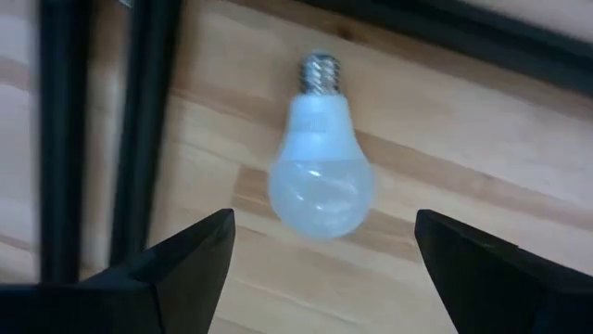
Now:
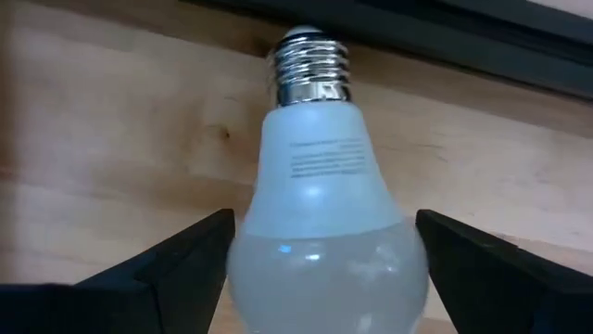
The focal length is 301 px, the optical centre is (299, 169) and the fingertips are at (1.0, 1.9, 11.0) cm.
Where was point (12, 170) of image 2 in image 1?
[186, 92]
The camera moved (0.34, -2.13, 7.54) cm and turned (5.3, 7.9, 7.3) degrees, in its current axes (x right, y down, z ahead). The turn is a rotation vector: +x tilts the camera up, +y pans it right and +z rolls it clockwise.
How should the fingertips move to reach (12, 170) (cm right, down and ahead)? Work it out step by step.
In image 1: (186, 92)
Lens distortion: small
With the camera's turn undone = (186, 92) rotated by (-5.3, -7.9, -7.3) degrees = (131, 135)
Shift in x = 131 − 12 = 119 px
Pixels from centre = 131 − 299 = -168 px
Depth = (focal length × move right − pixels from centre × move ahead) / shift = (301 × 0.34 − (-168) × 7.54) / 119 = (102.34 − (-1266.72)) / 119 = 1369.06 / 119 = 11.5 cm
Right of the camera = (x − centre x) × depth / focal length = (12 − 299) × 11.5 / 301 = -11.0 cm
Down from the camera = (y − centre y) × depth / focal length = (170 − 169) × 11.5 / 301 = 0.0 cm
From the fingertips = (right, down, depth) − fingertips = (-11.0, 0.0, 11.5) − (1.0, 1.9, 11.0) = (-12.0, -1.9, 0.5) cm
Would closing now pinch that exact spot? no
